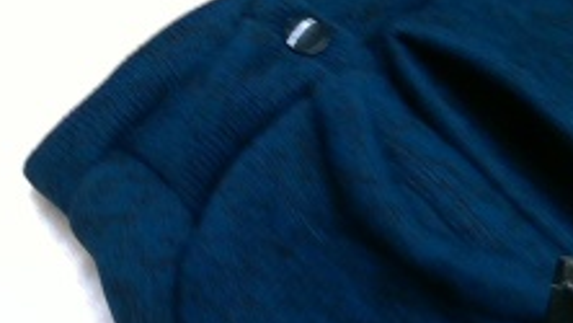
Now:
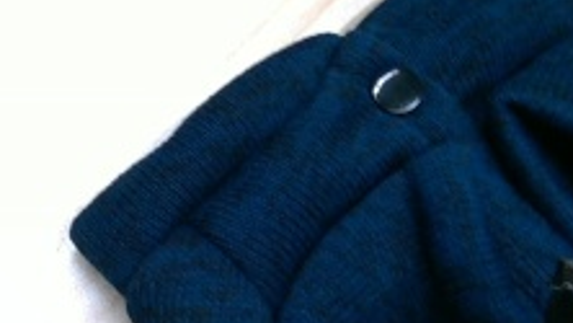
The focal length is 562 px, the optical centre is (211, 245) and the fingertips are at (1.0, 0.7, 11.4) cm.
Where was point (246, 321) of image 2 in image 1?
[168, 222]
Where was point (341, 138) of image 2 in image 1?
[254, 73]
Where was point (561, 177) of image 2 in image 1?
[450, 97]
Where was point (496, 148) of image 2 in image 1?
[393, 76]
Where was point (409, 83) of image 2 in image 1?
[320, 30]
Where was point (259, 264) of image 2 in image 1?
[179, 174]
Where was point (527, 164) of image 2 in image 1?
[419, 86]
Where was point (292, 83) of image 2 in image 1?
[210, 31]
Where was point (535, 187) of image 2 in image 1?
[427, 106]
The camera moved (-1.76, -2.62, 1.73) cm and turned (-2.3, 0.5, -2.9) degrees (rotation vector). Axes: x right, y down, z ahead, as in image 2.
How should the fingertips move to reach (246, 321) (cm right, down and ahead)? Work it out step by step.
Same point in image 1: (168, 222)
Lens distortion: small
Without the rotation = (168, 222) rotated by (2.3, -0.5, 2.9) degrees = (165, 197)
Disparity in y = 197 − 321 = -124 px
Pixels from centre = 197 − 245 = -48 px
Depth = (focal length × move down − pixels from centre × move ahead) ÷ disparity = (562 × (-2.62) − (-48) × 1.73) ÷ (-124) = (-1472.44 − (-83.04)) ÷ (-124) = -1389.4 ÷ (-124) = 11.2 cm
Right of the camera = (x − centre x) × depth ÷ focal length = (246 − 211) × 11.2 ÷ 562 = 0.7 cm
Down from the camera = (y − centre y) × depth ÷ focal length = (321 − 245) × 11.2 ÷ 562 = 1.5 cm
From the fingertips = (right, down, depth) − fingertips = (0.7, 1.5, 11.2) − (1.0, 0.7, 11.4) = (-0.3, 0.8, -0.2) cm
Would closing now pinch that exact spot? yes
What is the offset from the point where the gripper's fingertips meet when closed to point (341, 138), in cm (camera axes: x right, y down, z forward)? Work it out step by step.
Same point in image 1: (254, 73)
Lens distortion: small
Without the rotation = (254, 73) rotated by (2.3, -0.5, 2.9) degrees = (259, 50)
Disparity in y = 50 − 138 = -88 px
Pixels from centre = 50 − 245 = -195 px
Depth = (focal length × move down − pixels from centre × move ahead) ÷ disparity = (562 × (-2.62) − (-195) × 1.73) ÷ (-88) = (-1472.44 − (-337.35)) ÷ (-88) = -1135.09 ÷ (-88) = 12.9 cm
Right of the camera = (x − centre x) × depth ÷ focal length = (341 − 211) × 12.9 ÷ 562 = 3.0 cm
Down from the camera = (y − centre y) × depth ÷ focal length = (138 − 245) × 12.9 ÷ 562 = -2.5 cm
From the fingertips = (right, down, depth) − fingertips = (3.0, -2.5, 12.9) − (1.0, 0.7, 11.4) = (2.0, -3.2, 1.5) cm
Would closing now pinch that exact spot? no
